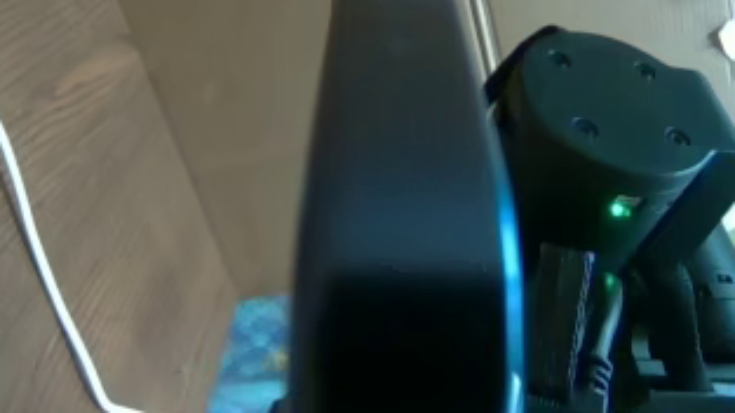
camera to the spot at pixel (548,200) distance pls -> 209 millimeters.
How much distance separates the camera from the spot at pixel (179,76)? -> 1001 millimeters.
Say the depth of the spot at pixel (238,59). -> 990 millimeters.
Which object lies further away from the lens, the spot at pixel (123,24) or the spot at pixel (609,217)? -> The spot at pixel (123,24).
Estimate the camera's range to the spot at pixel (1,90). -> 648 millimeters.
